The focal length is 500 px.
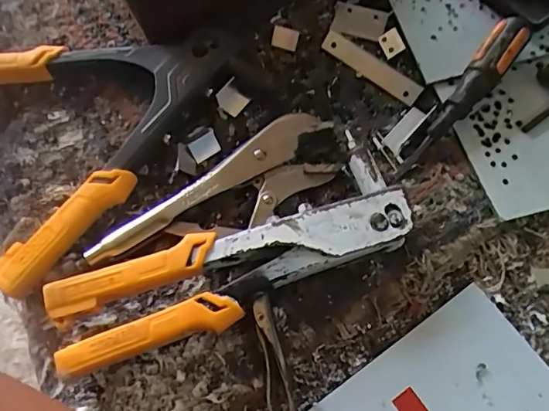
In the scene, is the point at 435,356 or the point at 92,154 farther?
the point at 92,154

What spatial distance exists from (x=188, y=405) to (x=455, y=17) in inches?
15.07

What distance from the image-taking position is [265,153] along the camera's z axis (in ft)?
1.247

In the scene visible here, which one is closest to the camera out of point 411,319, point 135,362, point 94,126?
point 135,362

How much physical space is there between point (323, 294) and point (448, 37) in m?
0.254

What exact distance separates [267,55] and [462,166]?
0.186 meters

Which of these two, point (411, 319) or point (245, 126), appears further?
point (245, 126)

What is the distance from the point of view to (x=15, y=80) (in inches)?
16.03

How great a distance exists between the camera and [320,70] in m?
0.425

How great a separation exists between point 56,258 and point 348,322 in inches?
8.00

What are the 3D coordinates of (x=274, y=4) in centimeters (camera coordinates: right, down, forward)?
(0.0, -17.7, 44.2)

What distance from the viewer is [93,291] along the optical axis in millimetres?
310

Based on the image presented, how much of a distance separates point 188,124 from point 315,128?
0.323 feet

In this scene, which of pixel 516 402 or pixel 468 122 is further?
pixel 468 122

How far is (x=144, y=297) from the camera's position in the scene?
345mm

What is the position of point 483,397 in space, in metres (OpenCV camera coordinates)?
(0.139, 0.127, 0.333)

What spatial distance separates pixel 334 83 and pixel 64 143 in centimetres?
22.1

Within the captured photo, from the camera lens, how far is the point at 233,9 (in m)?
0.417

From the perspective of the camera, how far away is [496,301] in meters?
0.359

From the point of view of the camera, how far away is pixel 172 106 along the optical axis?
14.82 inches

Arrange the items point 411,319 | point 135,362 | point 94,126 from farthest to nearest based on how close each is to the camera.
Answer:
1. point 94,126
2. point 411,319
3. point 135,362

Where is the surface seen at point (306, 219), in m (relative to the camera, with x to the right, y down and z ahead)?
(0.021, 0.009, 0.336)

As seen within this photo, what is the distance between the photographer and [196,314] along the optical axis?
0.309m
